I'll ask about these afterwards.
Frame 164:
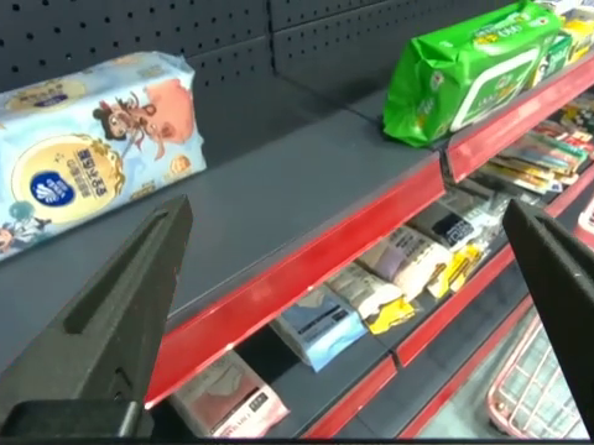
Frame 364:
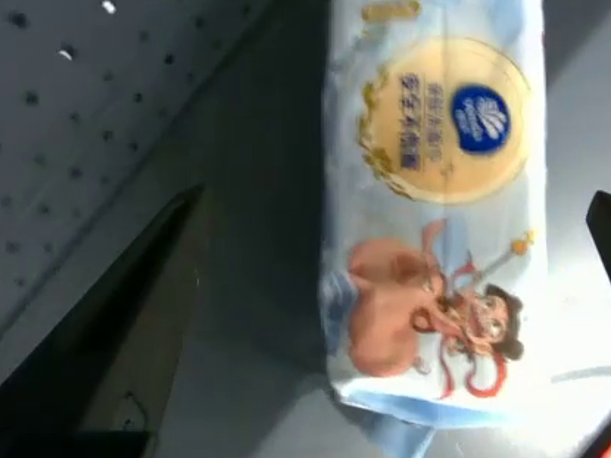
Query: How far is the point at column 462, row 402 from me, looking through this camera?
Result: 15.3 cm.
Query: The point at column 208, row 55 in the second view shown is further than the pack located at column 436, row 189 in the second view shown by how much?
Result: 11.9 cm.
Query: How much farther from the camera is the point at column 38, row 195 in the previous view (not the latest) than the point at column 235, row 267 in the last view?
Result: 6.1 cm.
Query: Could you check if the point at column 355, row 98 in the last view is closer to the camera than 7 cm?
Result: No.
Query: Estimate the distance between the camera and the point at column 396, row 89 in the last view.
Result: 15.9 cm.
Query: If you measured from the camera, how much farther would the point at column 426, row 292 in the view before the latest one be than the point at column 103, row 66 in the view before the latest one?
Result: 43.2 cm.
